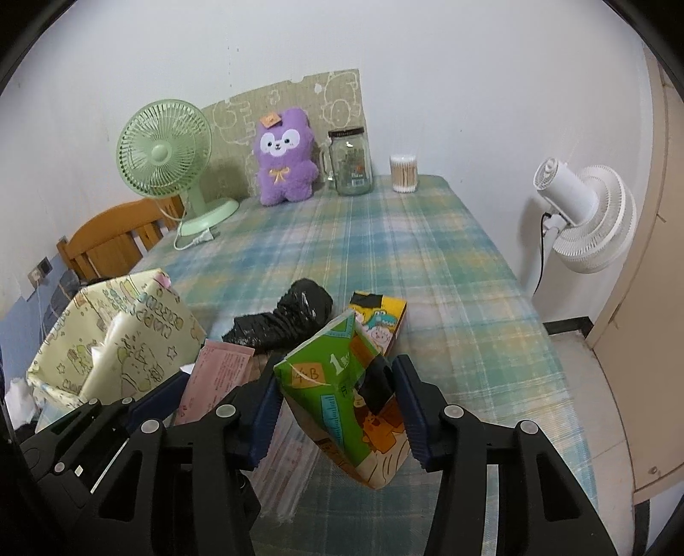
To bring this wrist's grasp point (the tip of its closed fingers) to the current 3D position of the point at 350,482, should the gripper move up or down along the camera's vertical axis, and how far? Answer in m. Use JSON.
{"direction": "down", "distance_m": 0.089}

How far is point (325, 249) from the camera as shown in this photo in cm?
36.8

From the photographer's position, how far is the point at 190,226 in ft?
1.75

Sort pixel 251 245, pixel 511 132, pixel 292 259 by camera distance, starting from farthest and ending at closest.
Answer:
pixel 511 132, pixel 251 245, pixel 292 259

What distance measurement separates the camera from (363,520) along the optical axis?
0.12 metres

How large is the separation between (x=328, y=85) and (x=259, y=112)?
6.90 inches

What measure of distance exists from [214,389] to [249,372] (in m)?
0.02

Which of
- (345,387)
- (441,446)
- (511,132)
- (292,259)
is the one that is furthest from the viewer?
(511,132)

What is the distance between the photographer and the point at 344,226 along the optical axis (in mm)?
416

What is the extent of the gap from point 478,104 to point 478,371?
0.60 metres

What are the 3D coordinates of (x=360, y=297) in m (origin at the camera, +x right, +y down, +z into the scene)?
(0.019, 0.002, 0.244)

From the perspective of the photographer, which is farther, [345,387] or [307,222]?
[307,222]

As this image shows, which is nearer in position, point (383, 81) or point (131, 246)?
point (383, 81)

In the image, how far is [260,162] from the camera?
512mm

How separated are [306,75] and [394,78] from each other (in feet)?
0.64

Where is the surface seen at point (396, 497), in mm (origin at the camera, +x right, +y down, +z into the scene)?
(37, 132, 131)

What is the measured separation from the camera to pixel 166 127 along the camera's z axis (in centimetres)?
34.8

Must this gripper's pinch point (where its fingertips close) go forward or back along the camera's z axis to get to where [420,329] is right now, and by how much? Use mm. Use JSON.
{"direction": "forward", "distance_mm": 106}

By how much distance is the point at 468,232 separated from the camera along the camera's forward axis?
350 mm

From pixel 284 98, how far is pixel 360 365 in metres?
0.62

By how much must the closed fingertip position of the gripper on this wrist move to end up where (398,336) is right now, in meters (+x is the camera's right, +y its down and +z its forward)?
(0.052, 0.002, 0.104)

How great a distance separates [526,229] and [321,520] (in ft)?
2.73

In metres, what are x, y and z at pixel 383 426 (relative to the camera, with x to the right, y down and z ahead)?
(0.019, 0.059, 0.106)

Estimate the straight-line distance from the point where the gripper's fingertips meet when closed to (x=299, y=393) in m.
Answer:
0.04

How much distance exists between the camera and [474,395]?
17.5 cm

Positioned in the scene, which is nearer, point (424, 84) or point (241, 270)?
point (241, 270)

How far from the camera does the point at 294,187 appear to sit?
0.52 m
